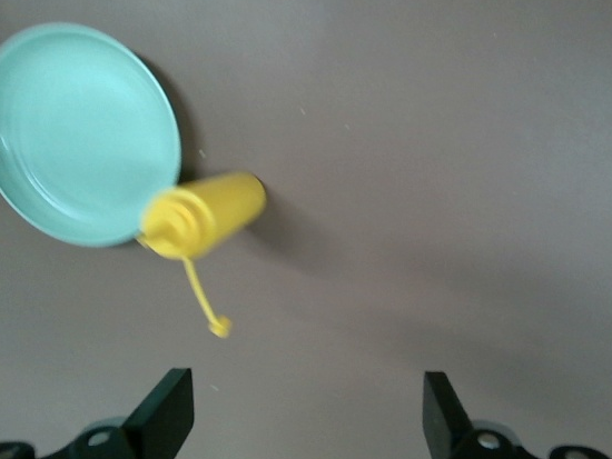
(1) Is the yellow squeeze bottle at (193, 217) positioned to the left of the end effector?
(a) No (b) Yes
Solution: b
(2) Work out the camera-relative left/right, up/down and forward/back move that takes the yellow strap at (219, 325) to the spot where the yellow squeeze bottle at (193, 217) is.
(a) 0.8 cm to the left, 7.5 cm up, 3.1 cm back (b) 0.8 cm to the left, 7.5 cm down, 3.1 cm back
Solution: a
